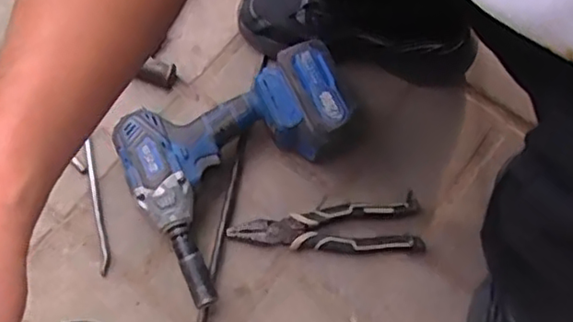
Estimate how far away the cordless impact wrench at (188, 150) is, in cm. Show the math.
Opposite edges: (138, 206), (354, 107)
Real size across the view ~ 23.9 cm
Size in the image = sqrt((354 - 138)**2 + (206 - 107)**2) = 238 px
Focal length ~ 640 px
Distance = focal length * real size / size in the image = 640 * 23.9 / 238 = 64.3 cm
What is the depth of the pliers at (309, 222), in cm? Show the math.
Opposite edges: (226, 235), (420, 210)
Real size across the view ~ 19.9 cm
Size in the image = sqrt((420 - 226)**2 + (235 - 210)**2) = 196 px
Distance = focal length * real size / size in the image = 640 * 19.9 / 196 = 65.0 cm
